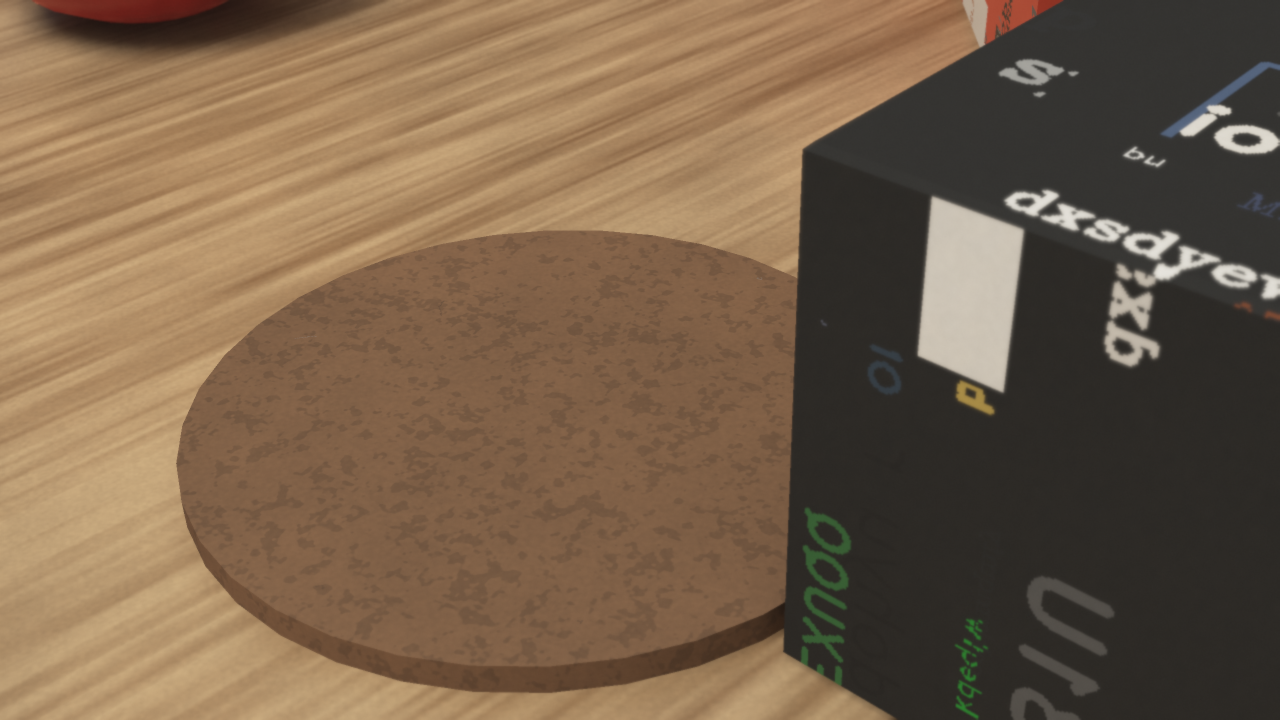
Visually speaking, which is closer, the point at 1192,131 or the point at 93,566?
the point at 1192,131

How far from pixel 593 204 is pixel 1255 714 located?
15.6 centimetres

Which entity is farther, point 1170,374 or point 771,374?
point 771,374

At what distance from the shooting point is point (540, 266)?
0.813 ft

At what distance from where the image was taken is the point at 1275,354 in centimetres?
12.4

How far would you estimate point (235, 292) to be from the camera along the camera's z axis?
0.251m

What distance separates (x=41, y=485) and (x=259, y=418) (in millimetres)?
29

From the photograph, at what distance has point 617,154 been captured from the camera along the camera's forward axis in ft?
0.942

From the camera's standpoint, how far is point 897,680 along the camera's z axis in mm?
171

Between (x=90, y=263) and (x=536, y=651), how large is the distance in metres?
0.120

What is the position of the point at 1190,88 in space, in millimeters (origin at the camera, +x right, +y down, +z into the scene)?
(52, -26, 155)

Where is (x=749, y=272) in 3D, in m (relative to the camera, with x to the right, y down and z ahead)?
(0.016, -0.013, 0.245)

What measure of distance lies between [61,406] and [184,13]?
0.131 meters

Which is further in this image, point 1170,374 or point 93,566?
point 93,566

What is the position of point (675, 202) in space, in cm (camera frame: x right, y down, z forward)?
(0.6, -2.6, 27.2)

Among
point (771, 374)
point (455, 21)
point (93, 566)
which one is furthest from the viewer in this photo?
point (455, 21)

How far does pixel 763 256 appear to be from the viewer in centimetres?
25.7

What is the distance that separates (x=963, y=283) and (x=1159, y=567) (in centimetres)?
3.0

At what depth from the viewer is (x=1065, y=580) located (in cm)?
14.9

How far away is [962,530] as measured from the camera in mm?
155

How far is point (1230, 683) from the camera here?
141 mm

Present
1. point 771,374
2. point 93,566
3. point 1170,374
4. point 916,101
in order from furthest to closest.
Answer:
point 771,374
point 93,566
point 916,101
point 1170,374

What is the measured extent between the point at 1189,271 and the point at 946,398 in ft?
0.093
